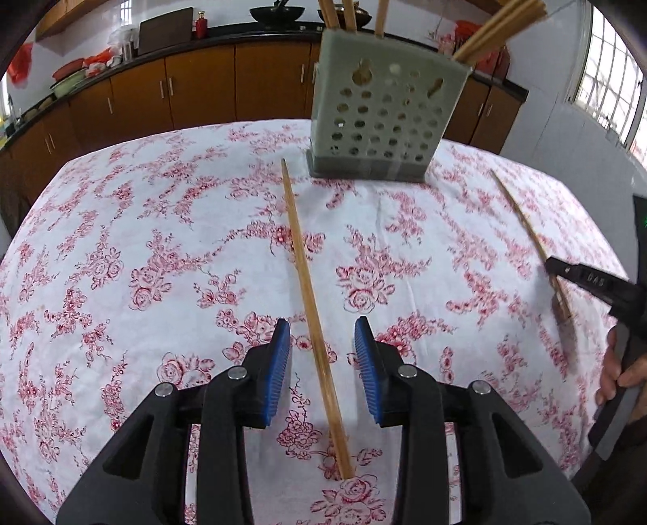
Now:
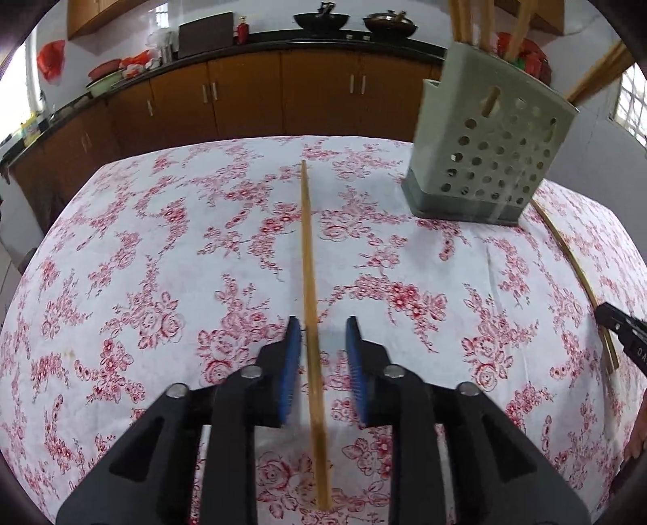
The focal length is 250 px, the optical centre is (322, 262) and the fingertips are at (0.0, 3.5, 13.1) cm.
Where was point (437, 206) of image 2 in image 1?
[332, 168]
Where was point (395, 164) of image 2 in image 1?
[306, 139]
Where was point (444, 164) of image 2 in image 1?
[328, 129]
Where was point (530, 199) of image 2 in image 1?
[431, 156]
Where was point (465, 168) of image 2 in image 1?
[350, 131]
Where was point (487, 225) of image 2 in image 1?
[386, 182]
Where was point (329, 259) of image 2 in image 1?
[230, 212]
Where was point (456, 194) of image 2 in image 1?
[347, 155]
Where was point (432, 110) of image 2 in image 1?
[318, 87]
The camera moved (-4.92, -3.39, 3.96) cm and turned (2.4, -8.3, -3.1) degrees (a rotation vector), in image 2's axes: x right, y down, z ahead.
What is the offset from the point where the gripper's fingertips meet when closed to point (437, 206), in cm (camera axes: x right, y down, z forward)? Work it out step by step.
In image 1: (332, 168)
Lens distortion: too large to triangulate
Depth by eye ≈ 18.9 cm
Right of the camera ≈ 9.5 cm
Down from the camera ≈ -4.6 cm
Offset = (right, down, depth) − fingertips = (9.5, -4.6, 18.9) − (0.0, 3.5, 13.1) = (9.5, -8.1, 5.8) cm
Between the fingers? no
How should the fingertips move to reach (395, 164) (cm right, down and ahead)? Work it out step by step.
In image 1: (306, 139)
Lens distortion: too large to triangulate
Depth by eye ≈ 24.6 cm
Right of the camera ≈ 7.8 cm
Down from the camera ≈ -10.5 cm
Offset = (right, down, depth) − fingertips = (7.8, -10.5, 24.6) − (0.0, 3.5, 13.1) = (7.8, -14.0, 11.5) cm
Between the fingers? no
